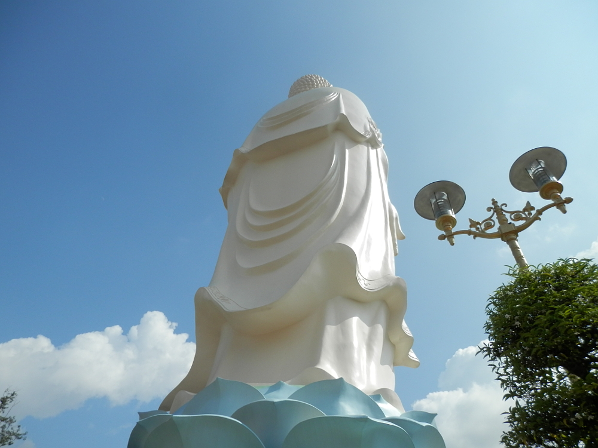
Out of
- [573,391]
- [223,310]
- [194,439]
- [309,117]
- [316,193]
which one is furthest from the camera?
[309,117]

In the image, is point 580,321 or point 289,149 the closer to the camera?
point 580,321

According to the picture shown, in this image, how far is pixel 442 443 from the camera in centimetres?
222

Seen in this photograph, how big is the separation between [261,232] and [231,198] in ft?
3.40

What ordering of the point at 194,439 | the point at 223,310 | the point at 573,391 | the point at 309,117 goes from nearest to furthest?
the point at 194,439 → the point at 573,391 → the point at 223,310 → the point at 309,117

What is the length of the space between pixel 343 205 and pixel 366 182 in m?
0.53

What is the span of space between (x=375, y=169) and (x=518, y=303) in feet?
6.48

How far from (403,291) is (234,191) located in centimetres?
233

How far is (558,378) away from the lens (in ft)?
10.2

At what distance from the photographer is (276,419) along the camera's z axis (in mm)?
2039

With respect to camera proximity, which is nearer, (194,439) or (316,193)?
(194,439)

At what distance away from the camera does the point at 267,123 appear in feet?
17.3

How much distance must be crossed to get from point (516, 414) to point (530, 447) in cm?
21

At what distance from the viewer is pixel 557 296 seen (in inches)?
130

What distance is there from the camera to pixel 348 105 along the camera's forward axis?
208 inches

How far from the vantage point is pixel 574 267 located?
11.8ft

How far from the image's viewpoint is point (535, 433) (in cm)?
308

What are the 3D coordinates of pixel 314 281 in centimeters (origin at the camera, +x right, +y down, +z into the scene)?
(11, 40, 335)

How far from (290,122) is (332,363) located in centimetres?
291

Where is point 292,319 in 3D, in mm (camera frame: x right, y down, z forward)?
(-44, 665, 3381)

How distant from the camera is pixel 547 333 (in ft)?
10.4

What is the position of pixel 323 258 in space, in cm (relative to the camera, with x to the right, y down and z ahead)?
(17, 24, 338)

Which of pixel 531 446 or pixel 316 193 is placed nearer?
pixel 531 446
